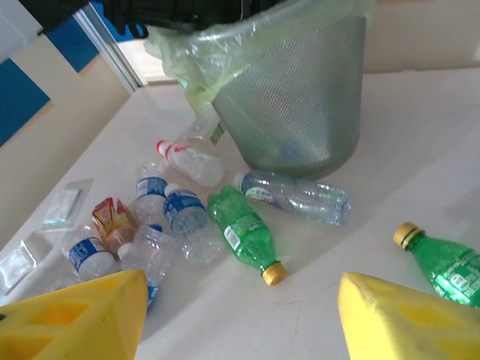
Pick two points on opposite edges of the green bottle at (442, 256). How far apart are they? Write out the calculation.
Real size: about 5.0 cm
Opposite edges: (431, 284), (449, 240)
Apparent size = sqrt((449 - 431)^2 + (284 - 240)^2) = 48 px
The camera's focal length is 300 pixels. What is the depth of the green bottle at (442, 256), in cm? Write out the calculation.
Distance from the camera = focal length * real size / apparent size = 300 * 5.0 / 48 = 31.2 cm
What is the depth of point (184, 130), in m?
0.691
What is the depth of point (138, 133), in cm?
75.3
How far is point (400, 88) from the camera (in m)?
0.541
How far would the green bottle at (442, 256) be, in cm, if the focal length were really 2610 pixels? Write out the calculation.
Distance from the camera = focal length * real size / apparent size = 2610 * 5.0 / 48 = 271.9 cm
